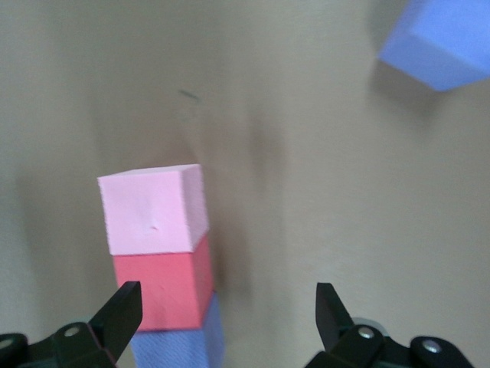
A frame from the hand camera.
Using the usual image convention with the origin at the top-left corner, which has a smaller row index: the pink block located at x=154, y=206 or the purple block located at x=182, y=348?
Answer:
the pink block
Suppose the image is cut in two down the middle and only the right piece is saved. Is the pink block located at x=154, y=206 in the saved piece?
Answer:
no
